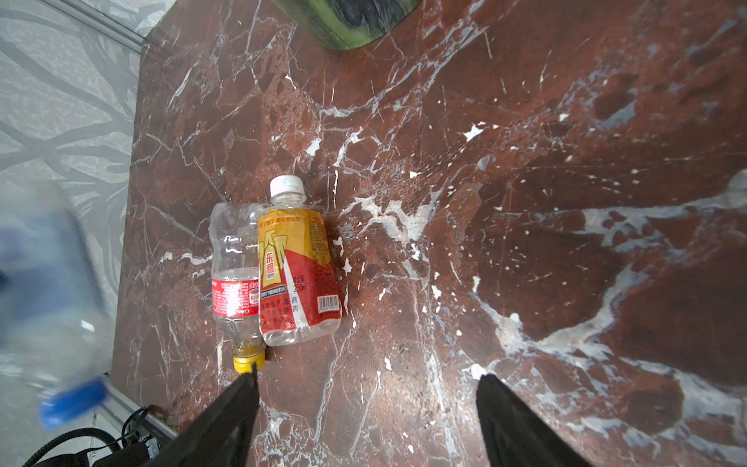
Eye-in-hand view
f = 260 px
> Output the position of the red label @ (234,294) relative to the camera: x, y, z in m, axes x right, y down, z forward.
-0.117, 0.050, 0.239
